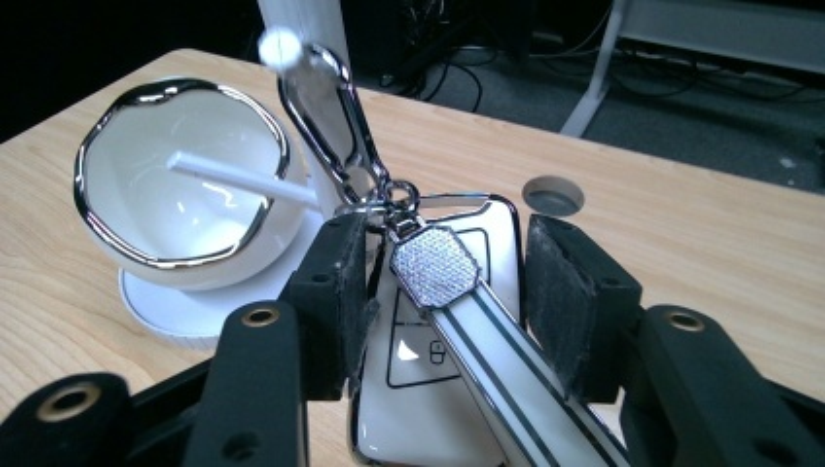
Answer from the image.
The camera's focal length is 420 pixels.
estimated width of the white bowl: 13 centimeters
